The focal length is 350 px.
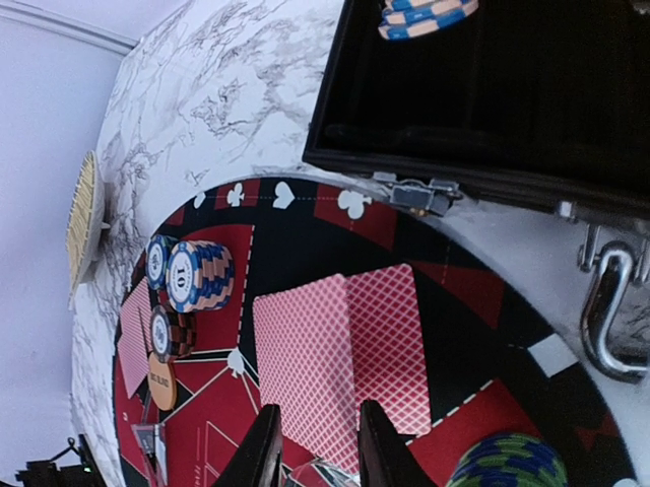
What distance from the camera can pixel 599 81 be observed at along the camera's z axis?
6.9 cm

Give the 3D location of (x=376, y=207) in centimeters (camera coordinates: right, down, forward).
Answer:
(2.3, -1.3, 13.5)

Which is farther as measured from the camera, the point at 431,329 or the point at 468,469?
the point at 431,329

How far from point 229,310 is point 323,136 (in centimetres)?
11.7

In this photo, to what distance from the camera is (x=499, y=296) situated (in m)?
0.10

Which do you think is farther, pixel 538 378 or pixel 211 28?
pixel 211 28

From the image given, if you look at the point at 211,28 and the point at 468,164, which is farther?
the point at 211,28

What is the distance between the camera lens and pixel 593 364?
0.07 meters

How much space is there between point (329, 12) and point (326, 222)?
122 millimetres

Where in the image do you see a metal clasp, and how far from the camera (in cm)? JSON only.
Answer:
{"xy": [607, 304], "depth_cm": 6.4}

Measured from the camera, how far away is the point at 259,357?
0.17 metres

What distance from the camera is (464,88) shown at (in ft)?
0.30

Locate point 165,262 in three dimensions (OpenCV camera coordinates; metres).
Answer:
(-0.103, 0.015, 0.224)

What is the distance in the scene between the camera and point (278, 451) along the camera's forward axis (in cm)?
6.8

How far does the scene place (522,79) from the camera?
0.270ft

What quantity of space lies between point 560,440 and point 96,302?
0.50 metres

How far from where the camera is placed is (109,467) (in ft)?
1.24

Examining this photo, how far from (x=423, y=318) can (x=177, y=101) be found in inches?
11.23
